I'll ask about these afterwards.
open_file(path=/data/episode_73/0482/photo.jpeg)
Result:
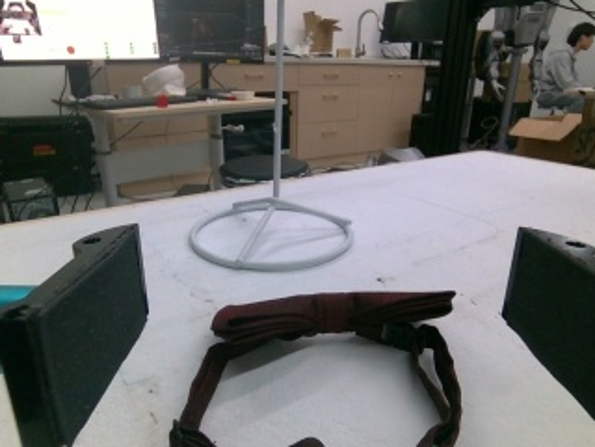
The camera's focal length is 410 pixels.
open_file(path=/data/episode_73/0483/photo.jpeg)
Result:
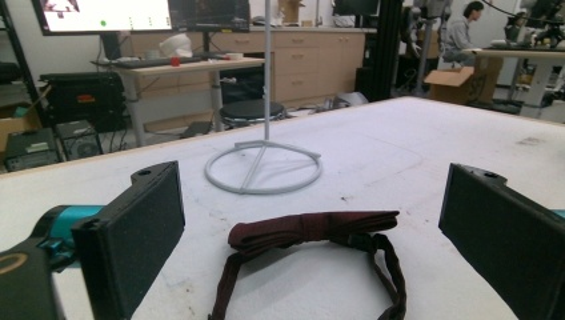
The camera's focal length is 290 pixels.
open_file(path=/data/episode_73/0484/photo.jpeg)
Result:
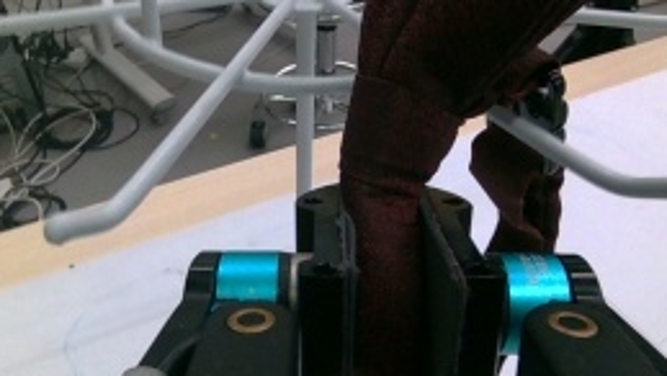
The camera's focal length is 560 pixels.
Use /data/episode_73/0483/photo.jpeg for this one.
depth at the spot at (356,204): 0.27 m.
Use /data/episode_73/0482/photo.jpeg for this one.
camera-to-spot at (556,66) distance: 3.06 m.
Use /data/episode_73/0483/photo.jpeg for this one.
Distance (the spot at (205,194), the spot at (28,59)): 2.88 m.
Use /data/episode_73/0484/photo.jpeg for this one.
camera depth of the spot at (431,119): 0.09 m.
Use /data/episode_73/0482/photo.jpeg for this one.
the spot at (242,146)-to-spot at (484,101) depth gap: 0.78 m.
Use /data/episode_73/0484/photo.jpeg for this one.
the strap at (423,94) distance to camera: 0.09 m.
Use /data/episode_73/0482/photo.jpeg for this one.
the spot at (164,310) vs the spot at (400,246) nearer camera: The spot at (164,310).
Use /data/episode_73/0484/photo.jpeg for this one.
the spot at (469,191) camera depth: 0.39 m.
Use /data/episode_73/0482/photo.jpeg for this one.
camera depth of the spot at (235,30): 1.86 m.
